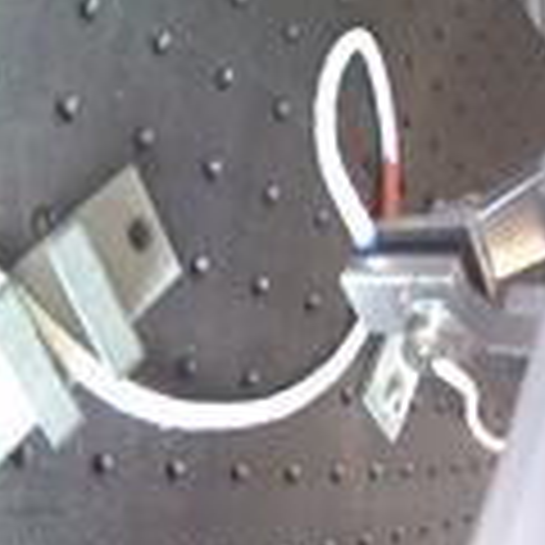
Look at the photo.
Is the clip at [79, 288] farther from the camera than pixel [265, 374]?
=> nope
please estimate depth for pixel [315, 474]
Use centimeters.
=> 18.1 cm or so.
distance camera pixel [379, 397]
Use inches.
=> It's 7.9 in away.
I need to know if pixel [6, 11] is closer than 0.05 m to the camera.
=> nope
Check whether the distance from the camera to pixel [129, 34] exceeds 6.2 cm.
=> yep
